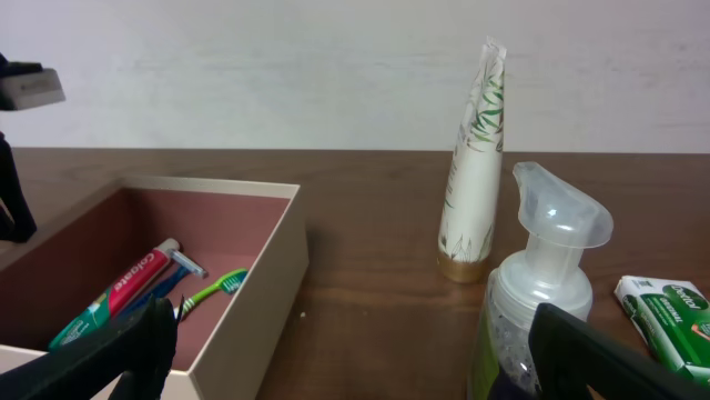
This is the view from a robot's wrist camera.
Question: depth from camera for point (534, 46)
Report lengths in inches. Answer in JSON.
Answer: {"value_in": 19.9}

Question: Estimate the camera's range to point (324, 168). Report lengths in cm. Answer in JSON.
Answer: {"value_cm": 56.1}

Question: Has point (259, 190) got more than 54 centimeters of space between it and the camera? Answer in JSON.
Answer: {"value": false}

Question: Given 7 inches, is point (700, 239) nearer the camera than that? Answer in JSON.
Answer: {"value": false}

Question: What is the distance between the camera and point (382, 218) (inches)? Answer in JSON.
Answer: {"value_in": 17.3}

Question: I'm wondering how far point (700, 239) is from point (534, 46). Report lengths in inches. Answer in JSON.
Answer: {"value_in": 12.2}

